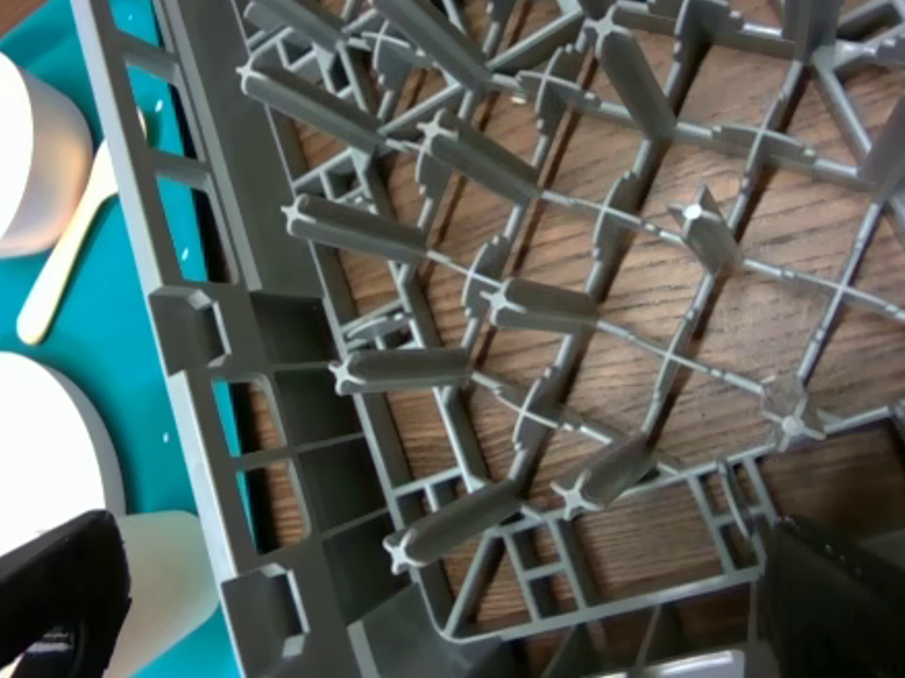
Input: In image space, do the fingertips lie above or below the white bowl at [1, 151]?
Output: below
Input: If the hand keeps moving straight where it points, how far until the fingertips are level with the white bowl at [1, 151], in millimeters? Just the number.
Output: 282
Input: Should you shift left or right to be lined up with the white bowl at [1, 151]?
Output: left
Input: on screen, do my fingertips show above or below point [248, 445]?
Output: below
